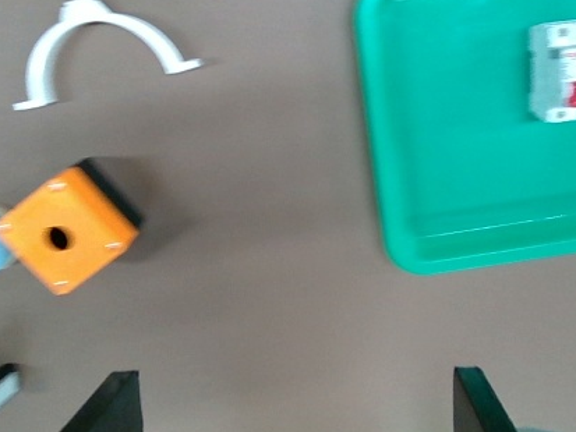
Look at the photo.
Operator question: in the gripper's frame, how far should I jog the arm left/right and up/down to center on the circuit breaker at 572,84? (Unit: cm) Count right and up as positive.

(19.1, 10.5)

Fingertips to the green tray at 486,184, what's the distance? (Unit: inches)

14.3

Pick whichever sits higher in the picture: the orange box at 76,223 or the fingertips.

the orange box at 76,223

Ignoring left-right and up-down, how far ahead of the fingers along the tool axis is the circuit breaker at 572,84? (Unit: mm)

247

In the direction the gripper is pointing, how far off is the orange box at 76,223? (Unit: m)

0.262

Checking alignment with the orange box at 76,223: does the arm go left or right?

left

